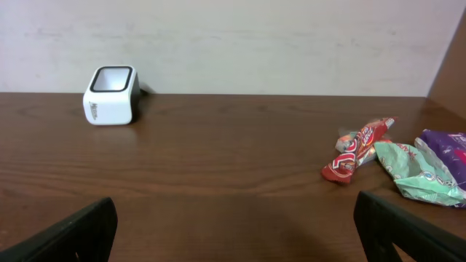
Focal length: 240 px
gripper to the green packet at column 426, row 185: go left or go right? right
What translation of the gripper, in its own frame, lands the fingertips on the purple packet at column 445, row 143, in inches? 12.8 to the right / 3.7 down / 9.6 forward
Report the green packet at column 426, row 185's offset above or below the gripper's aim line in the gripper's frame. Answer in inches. 4.6 down
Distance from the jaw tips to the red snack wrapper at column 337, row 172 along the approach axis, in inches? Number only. 8.2
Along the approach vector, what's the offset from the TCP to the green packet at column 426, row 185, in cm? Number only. 17.2
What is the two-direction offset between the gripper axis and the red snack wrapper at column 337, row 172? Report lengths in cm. 15.0 to the right / 12.2 down
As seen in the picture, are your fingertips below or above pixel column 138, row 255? above
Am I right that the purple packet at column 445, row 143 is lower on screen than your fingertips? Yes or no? no
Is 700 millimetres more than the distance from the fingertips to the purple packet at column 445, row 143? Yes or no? yes
